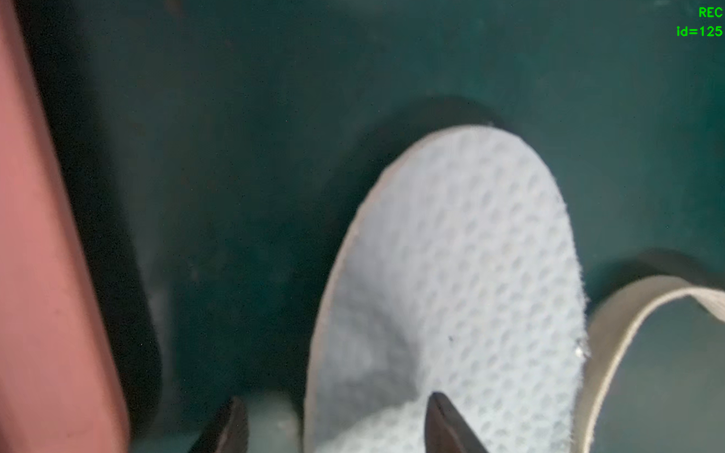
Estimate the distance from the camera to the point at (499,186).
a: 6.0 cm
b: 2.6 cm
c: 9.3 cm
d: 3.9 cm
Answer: c: 9.3 cm
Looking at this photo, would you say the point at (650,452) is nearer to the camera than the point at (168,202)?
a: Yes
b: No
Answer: b: No
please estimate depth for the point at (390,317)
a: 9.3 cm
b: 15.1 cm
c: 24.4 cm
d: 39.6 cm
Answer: a: 9.3 cm
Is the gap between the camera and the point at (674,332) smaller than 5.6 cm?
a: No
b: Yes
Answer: a: No
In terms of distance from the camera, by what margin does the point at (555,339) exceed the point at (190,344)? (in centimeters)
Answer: 2.1 cm
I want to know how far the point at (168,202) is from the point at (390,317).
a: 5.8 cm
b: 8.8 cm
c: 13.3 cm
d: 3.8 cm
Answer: a: 5.8 cm
